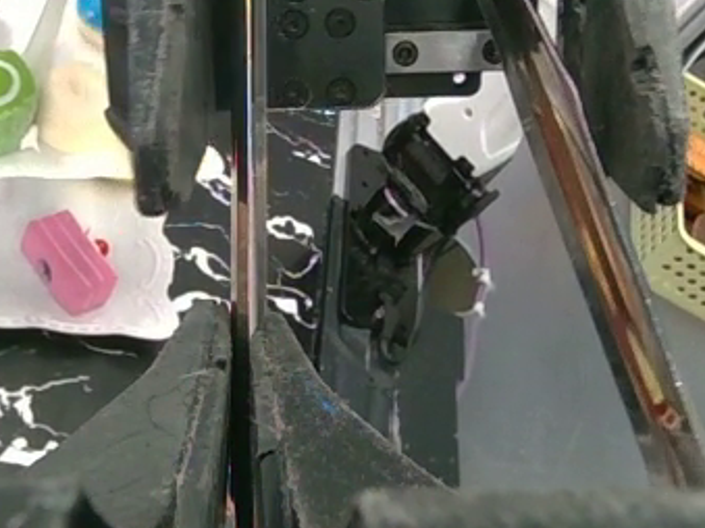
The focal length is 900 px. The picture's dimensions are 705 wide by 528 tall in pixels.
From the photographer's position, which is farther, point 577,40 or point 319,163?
point 319,163

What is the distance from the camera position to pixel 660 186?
0.13 m

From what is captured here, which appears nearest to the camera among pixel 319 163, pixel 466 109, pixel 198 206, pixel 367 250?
pixel 466 109

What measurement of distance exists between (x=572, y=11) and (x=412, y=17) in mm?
46

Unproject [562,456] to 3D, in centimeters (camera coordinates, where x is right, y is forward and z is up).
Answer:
(16.5, 75.1, -15.3)

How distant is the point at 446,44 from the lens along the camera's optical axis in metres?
0.20

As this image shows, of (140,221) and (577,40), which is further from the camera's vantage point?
(140,221)

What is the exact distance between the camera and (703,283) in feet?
2.99

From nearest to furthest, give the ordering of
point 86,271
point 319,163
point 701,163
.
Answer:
point 86,271, point 319,163, point 701,163

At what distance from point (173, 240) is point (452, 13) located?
504 millimetres

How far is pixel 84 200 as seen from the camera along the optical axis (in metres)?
0.64

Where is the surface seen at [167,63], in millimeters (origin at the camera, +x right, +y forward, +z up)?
(-27, 126, 29)

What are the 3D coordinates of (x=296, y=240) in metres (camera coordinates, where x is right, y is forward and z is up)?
(-0.047, 0.739, 0.020)

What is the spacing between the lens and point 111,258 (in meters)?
0.62

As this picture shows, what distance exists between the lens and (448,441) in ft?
2.29

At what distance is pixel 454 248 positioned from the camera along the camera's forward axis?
0.82 m

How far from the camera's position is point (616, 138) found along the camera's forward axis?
0.454 feet

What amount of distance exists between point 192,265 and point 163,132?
0.56 meters

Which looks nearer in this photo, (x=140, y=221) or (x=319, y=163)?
(x=140, y=221)

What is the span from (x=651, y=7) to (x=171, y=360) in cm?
8.4

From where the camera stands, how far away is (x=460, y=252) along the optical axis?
0.82m

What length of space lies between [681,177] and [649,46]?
1.9 centimetres

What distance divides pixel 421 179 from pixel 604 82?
550mm
